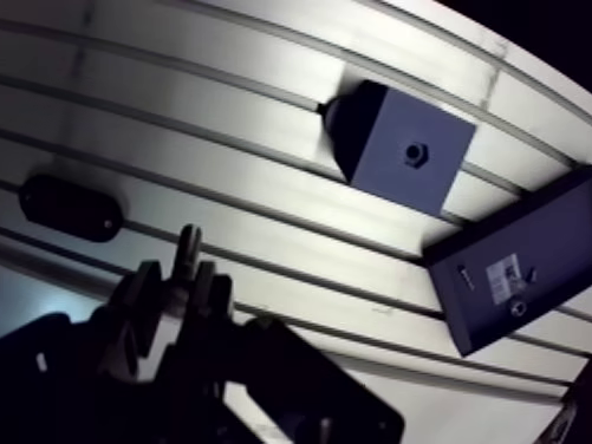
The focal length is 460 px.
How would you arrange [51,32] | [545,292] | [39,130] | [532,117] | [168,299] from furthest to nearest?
[545,292], [532,117], [39,130], [51,32], [168,299]

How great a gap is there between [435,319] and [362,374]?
9.6 cm

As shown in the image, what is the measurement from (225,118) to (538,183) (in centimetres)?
30.4

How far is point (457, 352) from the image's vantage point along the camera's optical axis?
0.47 meters

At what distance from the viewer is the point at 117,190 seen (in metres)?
0.38

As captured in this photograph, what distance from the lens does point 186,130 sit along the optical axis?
1.210 ft

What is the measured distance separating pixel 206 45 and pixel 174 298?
0.797 feet

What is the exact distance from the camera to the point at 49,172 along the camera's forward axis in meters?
0.37

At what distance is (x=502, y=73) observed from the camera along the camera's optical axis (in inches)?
14.20

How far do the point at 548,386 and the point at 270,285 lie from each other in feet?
1.36

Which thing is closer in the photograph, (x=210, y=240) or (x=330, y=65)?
(x=330, y=65)

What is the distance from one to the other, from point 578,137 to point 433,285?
0.706 ft

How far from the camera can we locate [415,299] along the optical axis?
44.0 cm

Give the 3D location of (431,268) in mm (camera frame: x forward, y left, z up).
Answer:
(398, -124, -42)

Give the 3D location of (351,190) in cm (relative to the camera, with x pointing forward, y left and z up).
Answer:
(39.3, -4.8, 2.7)

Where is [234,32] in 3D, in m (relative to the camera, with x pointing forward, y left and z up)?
(0.336, 0.047, 0.151)

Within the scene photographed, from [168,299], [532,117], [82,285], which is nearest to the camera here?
[168,299]

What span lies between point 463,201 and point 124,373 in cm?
35.6

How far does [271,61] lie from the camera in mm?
347

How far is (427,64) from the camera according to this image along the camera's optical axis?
356 mm

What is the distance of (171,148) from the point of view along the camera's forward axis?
0.37m

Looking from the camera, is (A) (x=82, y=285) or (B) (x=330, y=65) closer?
(B) (x=330, y=65)

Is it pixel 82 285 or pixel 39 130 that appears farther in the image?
pixel 82 285
